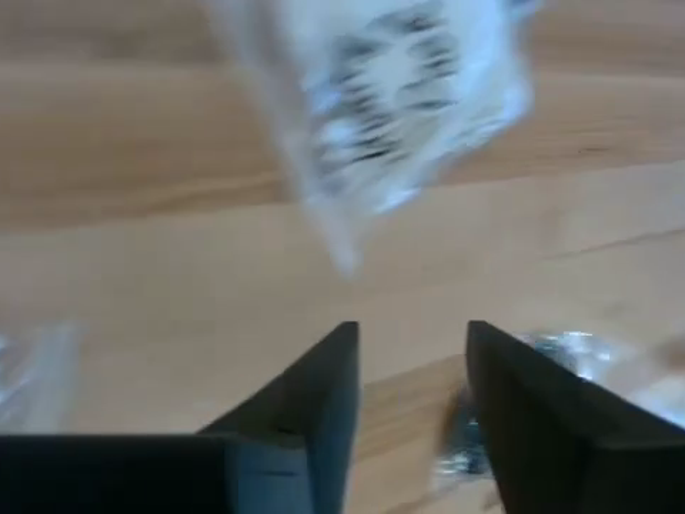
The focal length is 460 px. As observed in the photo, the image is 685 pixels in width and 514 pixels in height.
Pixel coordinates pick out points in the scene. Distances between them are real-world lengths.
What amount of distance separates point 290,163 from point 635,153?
19.0 cm

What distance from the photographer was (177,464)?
0.115ft

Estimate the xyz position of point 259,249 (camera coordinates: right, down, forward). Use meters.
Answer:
(-0.029, -0.003, 0.164)

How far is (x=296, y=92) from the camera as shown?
0.494 feet

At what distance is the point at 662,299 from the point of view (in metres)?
0.297

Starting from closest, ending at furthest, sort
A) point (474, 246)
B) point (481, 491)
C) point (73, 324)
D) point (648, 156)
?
point (73, 324) < point (474, 246) < point (648, 156) < point (481, 491)

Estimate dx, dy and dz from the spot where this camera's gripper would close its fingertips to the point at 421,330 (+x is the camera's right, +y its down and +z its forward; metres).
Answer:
(0.018, 0.014, 0.103)

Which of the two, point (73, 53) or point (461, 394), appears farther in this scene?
point (461, 394)

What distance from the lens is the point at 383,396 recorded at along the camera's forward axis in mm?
215

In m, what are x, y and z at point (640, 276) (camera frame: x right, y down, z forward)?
(0.187, 0.012, 0.276)

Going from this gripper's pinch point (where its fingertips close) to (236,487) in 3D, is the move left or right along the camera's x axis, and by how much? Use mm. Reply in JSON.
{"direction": "left", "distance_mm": 27}

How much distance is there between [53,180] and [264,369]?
95mm

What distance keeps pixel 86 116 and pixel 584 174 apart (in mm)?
210

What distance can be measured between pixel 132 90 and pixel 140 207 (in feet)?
0.109

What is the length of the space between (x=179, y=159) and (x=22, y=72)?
0.041 metres

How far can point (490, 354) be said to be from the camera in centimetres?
8.5

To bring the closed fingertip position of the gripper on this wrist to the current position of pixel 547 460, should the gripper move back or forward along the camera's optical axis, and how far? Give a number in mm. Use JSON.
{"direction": "back", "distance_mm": 43}

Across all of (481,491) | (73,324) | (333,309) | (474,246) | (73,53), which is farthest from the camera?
(481,491)

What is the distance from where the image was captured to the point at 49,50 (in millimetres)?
122

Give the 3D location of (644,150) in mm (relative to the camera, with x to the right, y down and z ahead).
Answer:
(162, -57, 235)

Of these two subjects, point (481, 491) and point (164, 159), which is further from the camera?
point (481, 491)

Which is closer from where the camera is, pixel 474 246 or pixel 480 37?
pixel 480 37

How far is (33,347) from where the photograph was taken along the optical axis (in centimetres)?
14.4

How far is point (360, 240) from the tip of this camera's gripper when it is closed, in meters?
0.078

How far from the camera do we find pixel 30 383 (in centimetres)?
14.7

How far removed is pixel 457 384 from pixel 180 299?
0.147 m

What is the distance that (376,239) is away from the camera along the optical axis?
18.3cm
